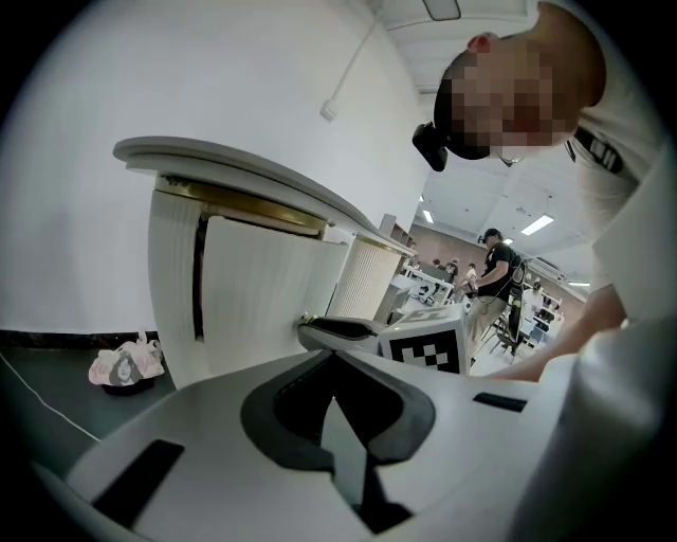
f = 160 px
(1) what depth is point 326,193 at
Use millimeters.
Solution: 153
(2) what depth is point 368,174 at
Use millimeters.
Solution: 1096
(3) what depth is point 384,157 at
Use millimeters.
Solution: 1146
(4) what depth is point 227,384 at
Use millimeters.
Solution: 58
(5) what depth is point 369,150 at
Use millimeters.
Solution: 996
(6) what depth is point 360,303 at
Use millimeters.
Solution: 890
